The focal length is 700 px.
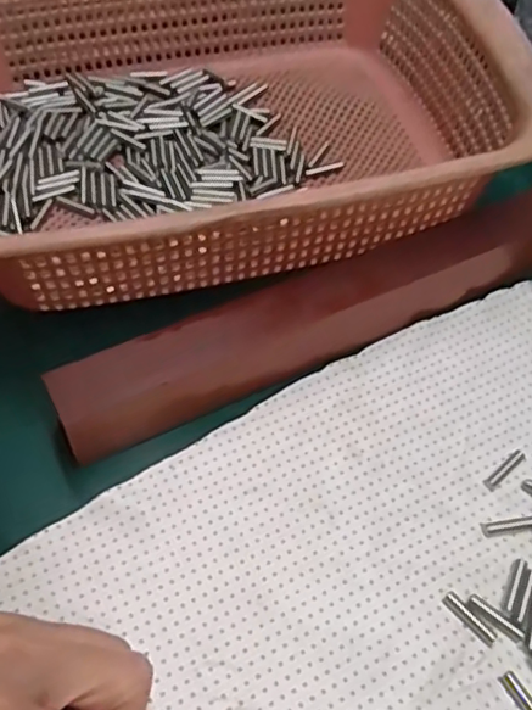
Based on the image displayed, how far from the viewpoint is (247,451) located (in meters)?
0.30

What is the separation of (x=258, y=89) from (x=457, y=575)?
0.31 metres

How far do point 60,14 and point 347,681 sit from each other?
1.246ft

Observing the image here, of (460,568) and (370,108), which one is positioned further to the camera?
(370,108)

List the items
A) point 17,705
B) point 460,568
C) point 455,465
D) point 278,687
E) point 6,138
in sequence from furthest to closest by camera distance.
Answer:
point 6,138, point 455,465, point 460,568, point 278,687, point 17,705

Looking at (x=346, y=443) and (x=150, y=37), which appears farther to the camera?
(x=150, y=37)

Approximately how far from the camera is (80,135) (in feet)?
1.30

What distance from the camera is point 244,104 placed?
0.43m

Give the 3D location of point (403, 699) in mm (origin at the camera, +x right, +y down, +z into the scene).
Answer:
(49, 123, 247)

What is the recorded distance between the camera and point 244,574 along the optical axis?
273mm

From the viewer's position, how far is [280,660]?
0.25 metres

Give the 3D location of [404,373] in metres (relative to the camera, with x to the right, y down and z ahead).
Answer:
(0.066, 0.009, 0.331)

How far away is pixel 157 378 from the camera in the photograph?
0.988ft

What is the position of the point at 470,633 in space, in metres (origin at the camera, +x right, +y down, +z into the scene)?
(0.077, 0.106, 0.262)

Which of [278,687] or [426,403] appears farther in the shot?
[426,403]

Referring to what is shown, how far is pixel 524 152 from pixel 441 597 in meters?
0.19

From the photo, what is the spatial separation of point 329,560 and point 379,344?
112 mm

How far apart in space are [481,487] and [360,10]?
0.31 m

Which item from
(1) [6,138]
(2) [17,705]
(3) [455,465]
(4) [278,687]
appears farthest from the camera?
(1) [6,138]

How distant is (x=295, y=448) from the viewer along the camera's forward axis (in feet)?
1.00

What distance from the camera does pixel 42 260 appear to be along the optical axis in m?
0.29

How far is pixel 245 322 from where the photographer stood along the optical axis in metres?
0.30

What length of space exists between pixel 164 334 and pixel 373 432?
4.03 inches
